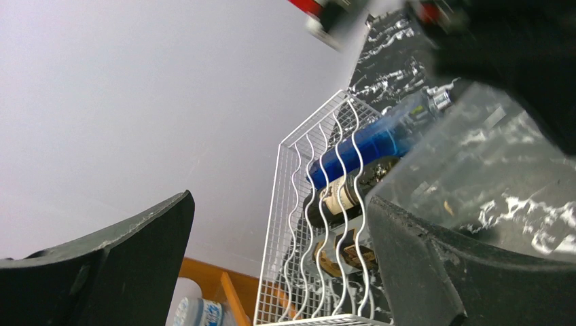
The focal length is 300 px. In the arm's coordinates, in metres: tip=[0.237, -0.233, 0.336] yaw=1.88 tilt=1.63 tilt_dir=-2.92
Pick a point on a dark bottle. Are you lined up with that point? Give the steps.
Dark bottle: at (377, 169)
Going straight down, the gripper lands at: (550, 325)
Error right in the picture ≈ -0.084 m
Error up in the picture ≈ 0.242 m
Picture right, in the arm's axes = (cos(yaw), sin(yaw)) = (cos(1.88), sin(1.88)) = (-0.304, 0.953)
Picture up, in the arm's axes = (-sin(yaw), cos(yaw)) = (-0.953, -0.304)
Move = error right × picture right + error up × picture up = -0.084 × (-0.304, 0.953) + 0.242 × (-0.953, -0.304) = (-0.205, -0.154) m
Goal = tip + move = (0.237, -0.233) + (-0.205, -0.154) = (0.032, -0.387) m
Distance to move = √((-0.205)² + (-0.154)²) = 0.256 m
Lined up (within 0.02 m)? 0.256 ≥ 0.02, so no
